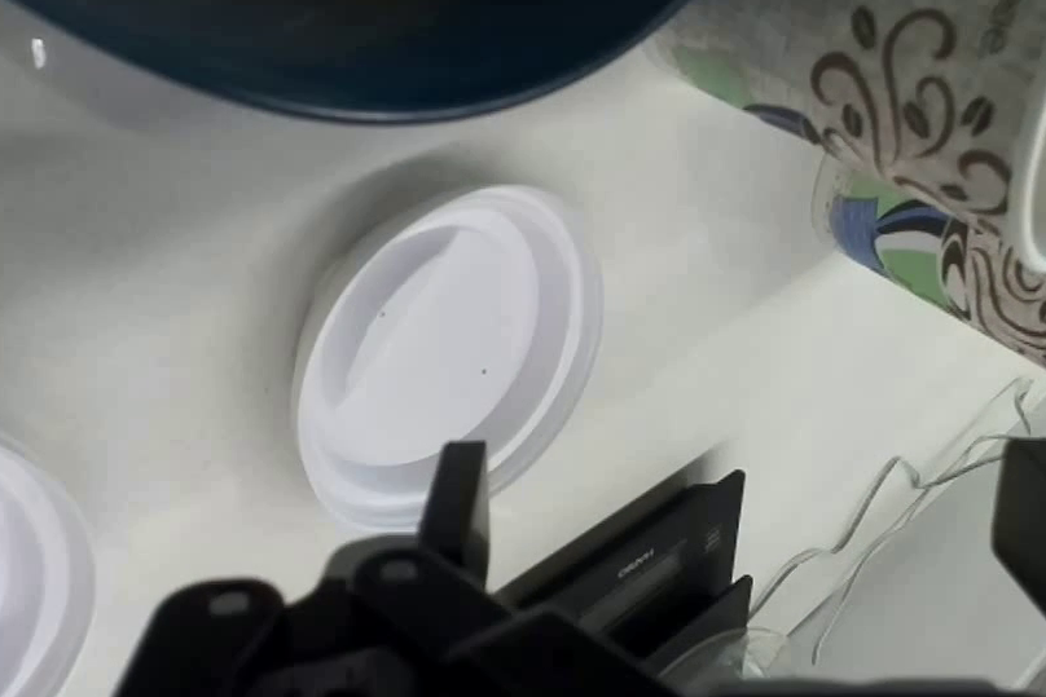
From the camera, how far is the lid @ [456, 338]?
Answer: roughly 25.4 cm
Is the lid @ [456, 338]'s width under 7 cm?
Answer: nope
